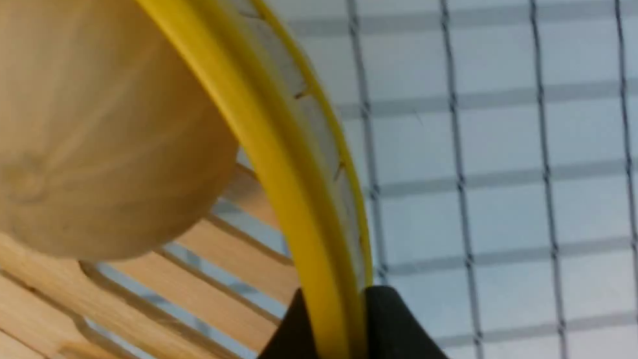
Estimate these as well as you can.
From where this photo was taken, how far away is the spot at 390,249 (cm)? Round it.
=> 30 centimetres.
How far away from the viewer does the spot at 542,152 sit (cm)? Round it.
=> 31 centimetres.
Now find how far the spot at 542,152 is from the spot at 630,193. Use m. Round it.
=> 0.06 metres.
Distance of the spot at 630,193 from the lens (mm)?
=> 315 millimetres.
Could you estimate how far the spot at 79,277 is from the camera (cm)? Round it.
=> 14 centimetres.
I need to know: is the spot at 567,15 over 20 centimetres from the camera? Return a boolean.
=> True
